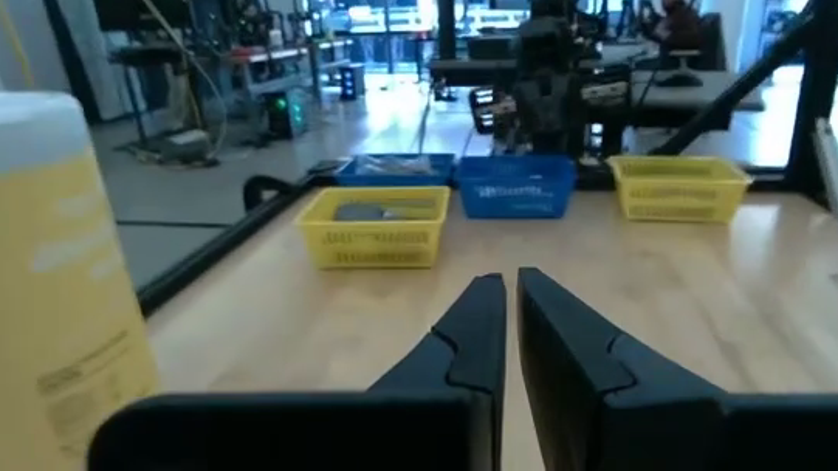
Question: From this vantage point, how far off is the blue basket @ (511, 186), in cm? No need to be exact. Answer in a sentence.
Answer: The blue basket @ (511, 186) has a depth from the camera of 63 centimetres.

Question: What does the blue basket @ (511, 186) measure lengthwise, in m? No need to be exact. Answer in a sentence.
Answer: At its longest, the blue basket @ (511, 186) measures roughly 0.14 metres.

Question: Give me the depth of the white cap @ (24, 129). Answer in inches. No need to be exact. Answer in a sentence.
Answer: The range from the camera to the white cap @ (24, 129) is 9 inches.

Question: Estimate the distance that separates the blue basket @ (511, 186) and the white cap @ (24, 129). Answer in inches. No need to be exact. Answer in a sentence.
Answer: The estimated distance from the white cap @ (24, 129) to the blue basket @ (511, 186) is 19 inches.

